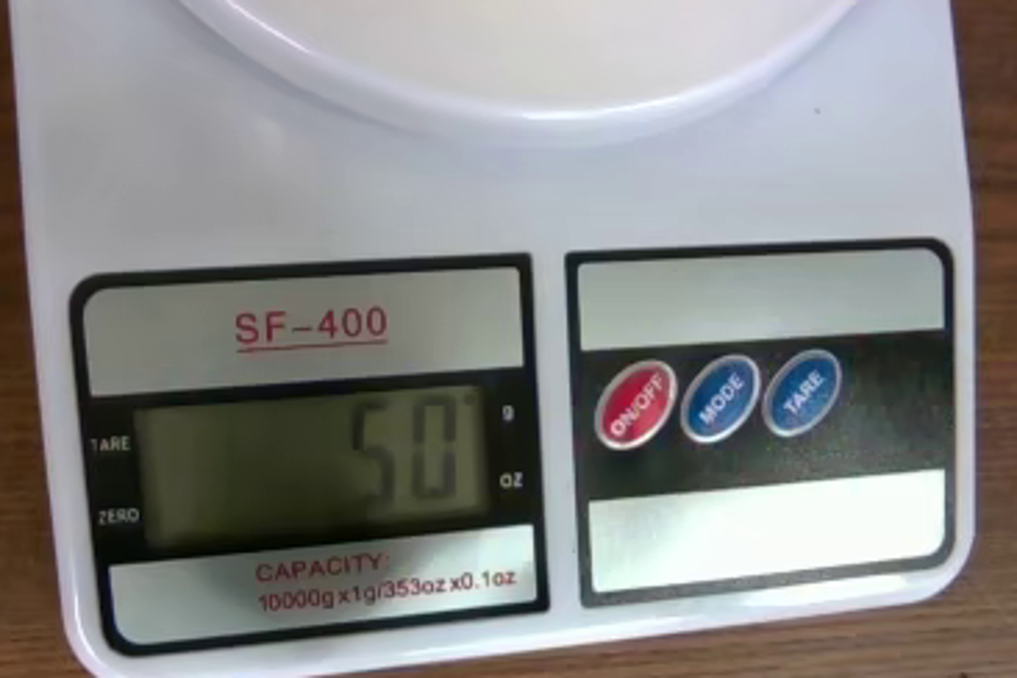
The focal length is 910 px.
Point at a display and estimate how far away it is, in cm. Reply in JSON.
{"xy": [334, 462], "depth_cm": 13.7}
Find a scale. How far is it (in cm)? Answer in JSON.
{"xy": [507, 332], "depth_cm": 14.0}
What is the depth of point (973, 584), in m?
0.17
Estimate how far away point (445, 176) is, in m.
0.14
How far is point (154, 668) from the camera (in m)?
0.14
